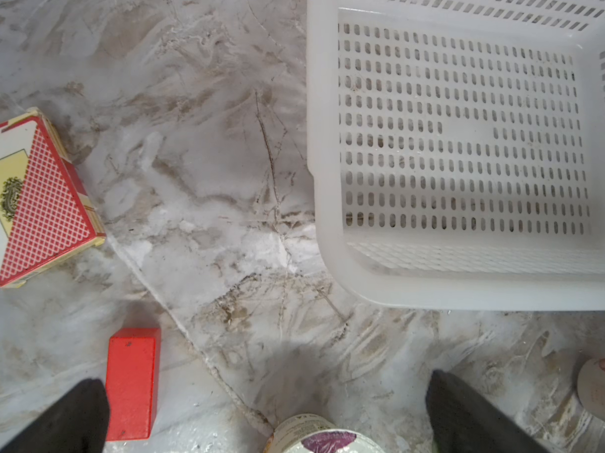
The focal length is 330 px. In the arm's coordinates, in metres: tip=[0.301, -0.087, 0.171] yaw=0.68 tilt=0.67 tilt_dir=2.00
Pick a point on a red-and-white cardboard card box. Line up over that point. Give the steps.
Red-and-white cardboard card box: pixel (19, 198)
Going straight down, the gripper lands at: (228, 313)
Error right in the picture ≈ -0.138 m
Error up in the picture ≈ 0.073 m
Picture right, in the arm's axes = (cos(yaw), sin(yaw)) = (cos(0.68), sin(0.68)) = (0.778, 0.629)
Picture up, in the arm's axes = (-sin(yaw), cos(yaw)) = (-0.629, 0.778)
Move = error right * picture right + error up * picture up = -0.138 * (0.778, 0.629) + 0.073 * (-0.629, 0.778) = (-0.153, -0.030) m
New position = tip + move = (0.301, -0.087) + (-0.153, -0.030) = (0.148, -0.117) m
Distance to move = sqrt((-0.153)^2 + (-0.030)^2) = 0.156 m
Already lined up (within 0.02 m)? 0.156 >= 0.02, so no
